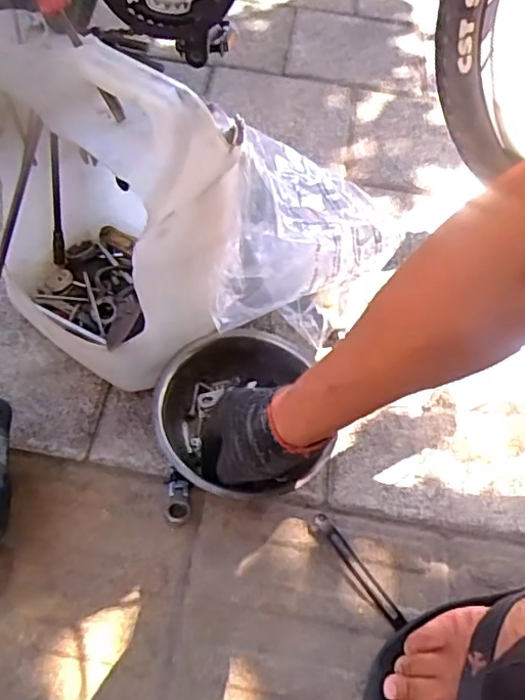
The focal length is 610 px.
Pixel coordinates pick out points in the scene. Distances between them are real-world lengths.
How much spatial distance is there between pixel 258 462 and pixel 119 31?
0.518 meters

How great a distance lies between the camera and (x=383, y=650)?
559mm

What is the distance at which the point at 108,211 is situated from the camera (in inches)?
29.62

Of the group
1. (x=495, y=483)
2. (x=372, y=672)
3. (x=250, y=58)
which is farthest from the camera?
(x=250, y=58)

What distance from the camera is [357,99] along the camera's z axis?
1.013 m

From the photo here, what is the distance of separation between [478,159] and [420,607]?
543 mm

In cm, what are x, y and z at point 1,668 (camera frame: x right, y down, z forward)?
(-22.1, 26.8, 51.9)

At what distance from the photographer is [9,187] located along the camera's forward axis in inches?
22.98

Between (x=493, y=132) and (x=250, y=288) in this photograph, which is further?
(x=493, y=132)

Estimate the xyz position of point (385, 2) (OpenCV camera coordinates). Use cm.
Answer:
(25.1, -71.2, 121.5)

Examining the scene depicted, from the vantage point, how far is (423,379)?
432mm

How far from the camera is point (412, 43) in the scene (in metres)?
1.136

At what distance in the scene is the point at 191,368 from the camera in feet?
2.175

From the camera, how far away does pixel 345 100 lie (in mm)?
1006

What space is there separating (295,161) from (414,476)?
1.173ft

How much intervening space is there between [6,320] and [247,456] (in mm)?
363

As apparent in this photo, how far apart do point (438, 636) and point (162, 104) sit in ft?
1.590

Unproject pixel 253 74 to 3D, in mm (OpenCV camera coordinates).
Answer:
(-16, -476, 1019)

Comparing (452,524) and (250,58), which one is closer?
(452,524)

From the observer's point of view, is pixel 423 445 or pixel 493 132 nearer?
pixel 423 445

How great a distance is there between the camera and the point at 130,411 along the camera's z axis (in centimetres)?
66.3

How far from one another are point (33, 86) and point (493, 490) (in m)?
0.589

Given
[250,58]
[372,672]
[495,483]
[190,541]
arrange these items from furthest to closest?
1. [250,58]
2. [495,483]
3. [190,541]
4. [372,672]
